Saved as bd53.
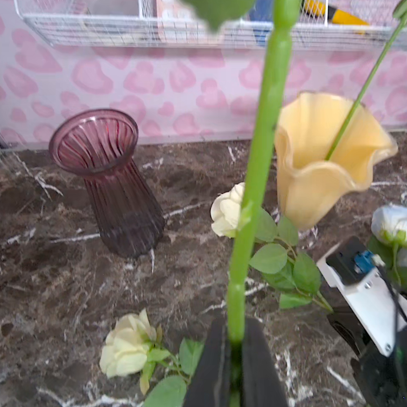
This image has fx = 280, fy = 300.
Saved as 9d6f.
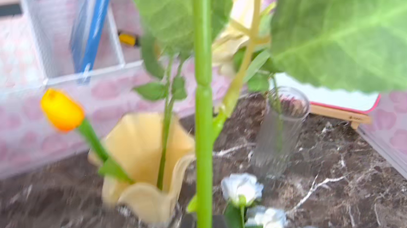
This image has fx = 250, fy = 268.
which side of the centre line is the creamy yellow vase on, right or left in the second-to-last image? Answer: Right
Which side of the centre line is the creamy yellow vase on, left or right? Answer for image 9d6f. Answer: Left
